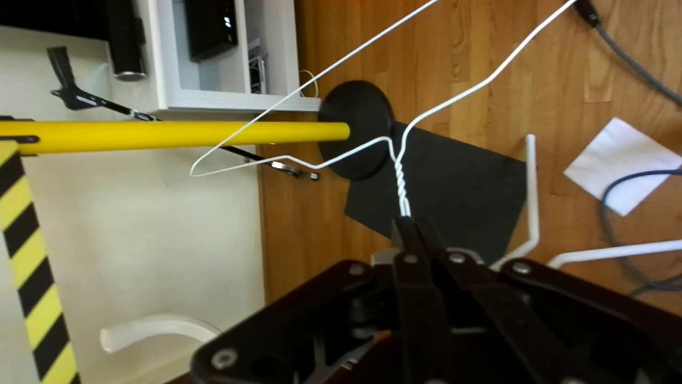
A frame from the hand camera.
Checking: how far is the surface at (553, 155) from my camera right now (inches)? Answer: 39.8
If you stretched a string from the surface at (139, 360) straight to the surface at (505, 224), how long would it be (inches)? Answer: 58.9
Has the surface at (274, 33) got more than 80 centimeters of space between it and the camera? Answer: Yes.
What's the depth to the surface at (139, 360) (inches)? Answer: 62.7
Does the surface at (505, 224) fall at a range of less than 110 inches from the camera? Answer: Yes.
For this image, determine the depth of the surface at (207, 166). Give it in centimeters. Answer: 175.6
